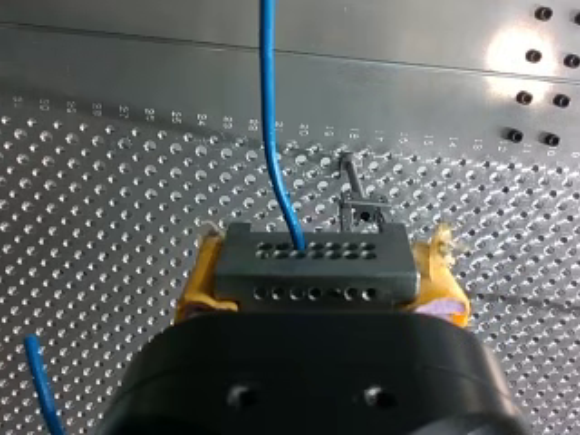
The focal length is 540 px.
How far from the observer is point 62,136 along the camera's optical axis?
43.6cm

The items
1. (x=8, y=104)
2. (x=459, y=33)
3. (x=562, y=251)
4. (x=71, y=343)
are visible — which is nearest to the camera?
(x=459, y=33)

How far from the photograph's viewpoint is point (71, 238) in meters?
0.467

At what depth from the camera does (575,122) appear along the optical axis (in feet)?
1.385

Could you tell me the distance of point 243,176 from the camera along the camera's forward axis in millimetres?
445

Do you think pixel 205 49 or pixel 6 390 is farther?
pixel 6 390

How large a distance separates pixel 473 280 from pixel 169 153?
0.282 metres

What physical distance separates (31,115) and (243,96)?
6.46 inches

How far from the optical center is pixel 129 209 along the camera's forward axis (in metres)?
0.457

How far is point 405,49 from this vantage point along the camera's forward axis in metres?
0.406

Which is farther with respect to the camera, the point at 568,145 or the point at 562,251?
the point at 562,251

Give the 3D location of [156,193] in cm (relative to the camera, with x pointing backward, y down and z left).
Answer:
(-45.3, -2.0, 11.0)

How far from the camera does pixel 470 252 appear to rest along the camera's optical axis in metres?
0.465

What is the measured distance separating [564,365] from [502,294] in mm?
102

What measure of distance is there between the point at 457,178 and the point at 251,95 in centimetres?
18.0

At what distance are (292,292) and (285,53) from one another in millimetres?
327

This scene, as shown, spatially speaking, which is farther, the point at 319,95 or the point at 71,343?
the point at 71,343

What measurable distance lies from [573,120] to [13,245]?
0.470 m

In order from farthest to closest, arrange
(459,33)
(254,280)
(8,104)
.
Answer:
(8,104) > (459,33) > (254,280)

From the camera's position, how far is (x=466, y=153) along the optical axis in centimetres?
43.3

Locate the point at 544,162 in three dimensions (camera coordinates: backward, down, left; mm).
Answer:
(-434, -45, -207)

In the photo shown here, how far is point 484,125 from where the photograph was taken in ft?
1.394

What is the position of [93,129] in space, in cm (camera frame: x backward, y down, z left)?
(-43.4, -6.9, 15.3)
